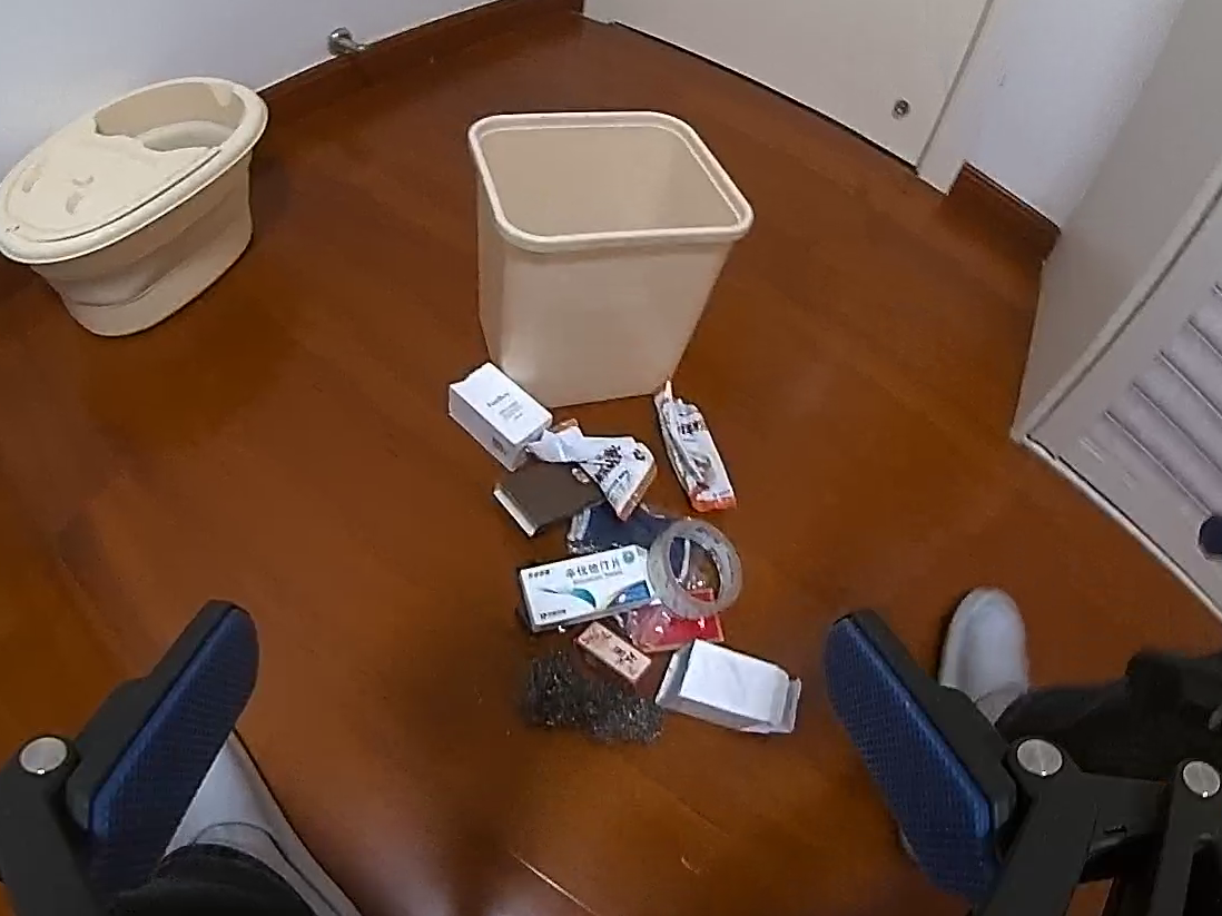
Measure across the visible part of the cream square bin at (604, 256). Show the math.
Actual span ≈ 31.2 cm
Opposite edges: (606, 112), (625, 398)
Span in the image = √((625 - 606)² + (398 - 112)²) = 287 px
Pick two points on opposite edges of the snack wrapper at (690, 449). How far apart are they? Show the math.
Actual span ≈ 14.1 cm
Opposite edges: (663, 389), (718, 510)
Span in the image = √((718 - 663)² + (510 - 389)²) = 133 px
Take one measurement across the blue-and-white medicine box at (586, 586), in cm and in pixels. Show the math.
Actual span ≈ 11.0 cm
Opposite edges: (521, 601), (647, 574)
Span in the image = √((647 - 521)² + (601 - 574)²) = 129 px
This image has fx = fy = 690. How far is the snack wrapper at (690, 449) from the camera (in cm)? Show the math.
Depth = focal length × actual span / span in the image = 690 × 14.1 / 133 = 73.2 cm
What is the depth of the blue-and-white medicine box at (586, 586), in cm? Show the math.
Depth = focal length × actual span / span in the image = 690 × 11.0 / 129 = 58.8 cm
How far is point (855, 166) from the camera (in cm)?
114.6
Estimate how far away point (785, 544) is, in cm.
66.7
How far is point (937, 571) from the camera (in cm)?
65.9
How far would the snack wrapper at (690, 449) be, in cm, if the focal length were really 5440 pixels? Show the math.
Depth = focal length × actual span / span in the image = 5440 × 14.1 / 133 = 576.7 cm
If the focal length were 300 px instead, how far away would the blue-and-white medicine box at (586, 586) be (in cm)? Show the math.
Depth = focal length × actual span / span in the image = 300 × 11.0 / 129 = 25.6 cm
